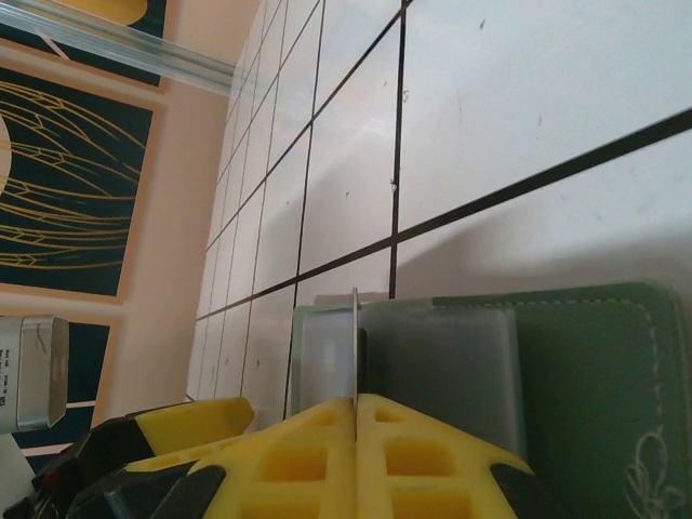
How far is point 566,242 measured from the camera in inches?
3.53

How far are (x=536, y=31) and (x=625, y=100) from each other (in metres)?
0.04

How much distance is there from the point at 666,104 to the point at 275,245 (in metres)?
0.24

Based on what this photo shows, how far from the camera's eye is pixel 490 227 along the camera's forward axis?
0.11 metres

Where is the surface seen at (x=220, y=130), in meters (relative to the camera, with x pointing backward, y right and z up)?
(-0.725, -0.214, 0.228)

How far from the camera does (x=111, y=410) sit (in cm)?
59.1

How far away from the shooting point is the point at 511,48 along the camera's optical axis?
0.11 m

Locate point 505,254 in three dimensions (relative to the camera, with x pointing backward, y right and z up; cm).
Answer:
(-10.4, 3.9, 0.2)

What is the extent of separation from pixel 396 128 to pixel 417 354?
0.295 feet

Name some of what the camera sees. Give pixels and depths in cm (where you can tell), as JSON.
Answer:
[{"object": "sage-green card holder", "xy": [600, 373], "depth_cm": 7.8}, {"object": "thin credit card", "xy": [356, 341]}]

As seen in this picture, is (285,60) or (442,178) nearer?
(442,178)

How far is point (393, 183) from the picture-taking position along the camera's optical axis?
6.31 inches

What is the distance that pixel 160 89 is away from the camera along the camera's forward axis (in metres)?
0.70

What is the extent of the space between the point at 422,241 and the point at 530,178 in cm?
4.3

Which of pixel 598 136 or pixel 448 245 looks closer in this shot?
pixel 598 136

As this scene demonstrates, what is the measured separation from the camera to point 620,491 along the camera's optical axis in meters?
0.07

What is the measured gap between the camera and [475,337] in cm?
10.0

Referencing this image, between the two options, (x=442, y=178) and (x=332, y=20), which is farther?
(x=332, y=20)
